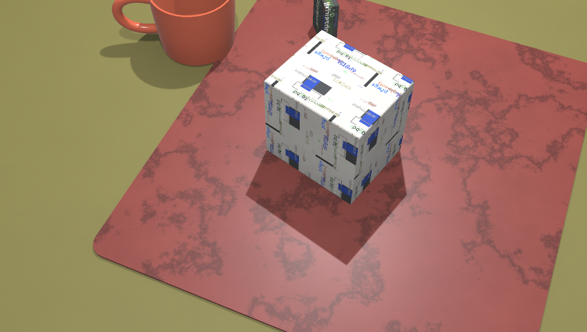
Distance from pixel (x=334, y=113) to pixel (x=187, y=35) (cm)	19.7 centimetres
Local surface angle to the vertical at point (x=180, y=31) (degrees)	3 degrees
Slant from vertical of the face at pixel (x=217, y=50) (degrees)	6 degrees
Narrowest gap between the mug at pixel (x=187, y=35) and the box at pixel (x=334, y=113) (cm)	10.6 centimetres
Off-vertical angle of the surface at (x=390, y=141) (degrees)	0 degrees
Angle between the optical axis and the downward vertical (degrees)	36 degrees
